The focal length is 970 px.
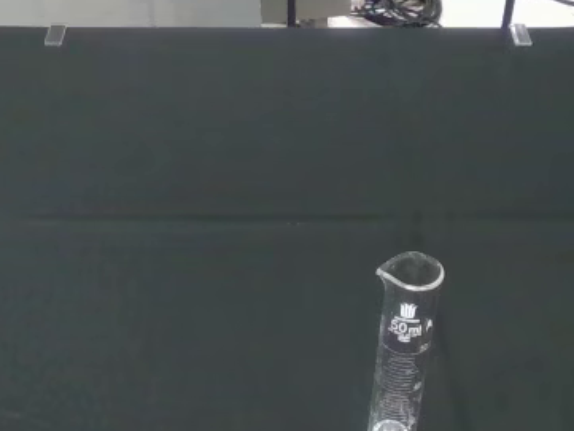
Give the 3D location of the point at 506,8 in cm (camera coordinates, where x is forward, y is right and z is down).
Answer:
(231.1, 51.2, -48.3)

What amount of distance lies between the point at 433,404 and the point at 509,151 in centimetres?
32.2

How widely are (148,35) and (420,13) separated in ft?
5.377

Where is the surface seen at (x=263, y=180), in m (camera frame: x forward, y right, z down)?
(0.846, -0.021, -0.031)

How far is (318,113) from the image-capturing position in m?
0.934

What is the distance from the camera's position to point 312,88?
38.22 inches

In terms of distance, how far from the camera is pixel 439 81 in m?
0.985

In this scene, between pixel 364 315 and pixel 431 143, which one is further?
pixel 431 143

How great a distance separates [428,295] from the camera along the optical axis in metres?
0.452

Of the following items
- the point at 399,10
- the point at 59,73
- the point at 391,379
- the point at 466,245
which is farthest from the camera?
the point at 399,10

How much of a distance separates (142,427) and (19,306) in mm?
152

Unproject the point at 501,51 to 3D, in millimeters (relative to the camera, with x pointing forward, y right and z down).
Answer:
(1039, 226, -173)

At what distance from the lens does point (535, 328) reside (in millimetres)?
709

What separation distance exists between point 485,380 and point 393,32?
50.9 cm

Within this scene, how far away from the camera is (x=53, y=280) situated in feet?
2.418

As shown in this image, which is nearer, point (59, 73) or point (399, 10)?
point (59, 73)

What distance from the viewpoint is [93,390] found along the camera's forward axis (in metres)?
0.651

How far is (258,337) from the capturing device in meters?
0.694

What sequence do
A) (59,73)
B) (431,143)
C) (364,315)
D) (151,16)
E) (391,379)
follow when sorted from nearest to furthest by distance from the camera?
(391,379), (364,315), (431,143), (59,73), (151,16)

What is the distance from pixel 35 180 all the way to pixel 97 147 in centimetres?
7.0

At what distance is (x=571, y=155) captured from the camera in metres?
0.889

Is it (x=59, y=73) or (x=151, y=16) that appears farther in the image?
(x=151, y=16)

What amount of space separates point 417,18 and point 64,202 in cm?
187.9
